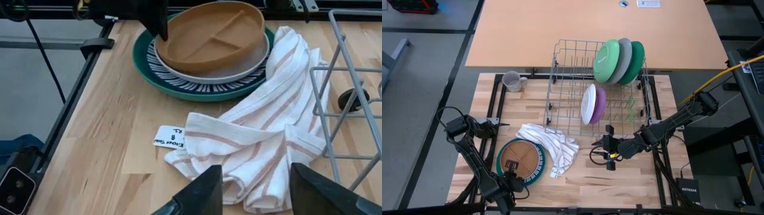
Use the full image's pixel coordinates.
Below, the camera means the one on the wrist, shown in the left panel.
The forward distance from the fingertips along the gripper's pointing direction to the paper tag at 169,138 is 24.3 cm.
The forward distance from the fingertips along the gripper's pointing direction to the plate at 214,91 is 28.3 cm.
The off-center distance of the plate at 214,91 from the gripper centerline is 3.6 cm to the left.
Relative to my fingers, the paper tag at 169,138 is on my left.
